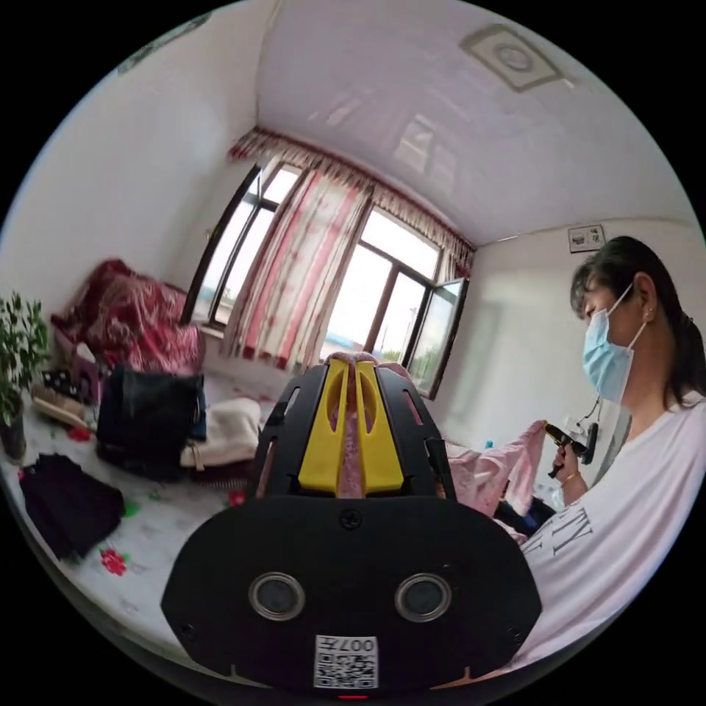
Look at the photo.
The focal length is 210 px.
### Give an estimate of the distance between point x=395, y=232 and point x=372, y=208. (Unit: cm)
The distance is about 46.5 centimeters.

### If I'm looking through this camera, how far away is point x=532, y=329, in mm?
I'd say 1728 millimeters.

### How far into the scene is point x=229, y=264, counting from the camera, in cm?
186.1 centimeters.

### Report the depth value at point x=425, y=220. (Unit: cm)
236.2 centimeters from the camera.

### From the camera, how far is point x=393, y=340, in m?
I'd say 2.774 meters.

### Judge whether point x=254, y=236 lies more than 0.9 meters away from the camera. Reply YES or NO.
YES

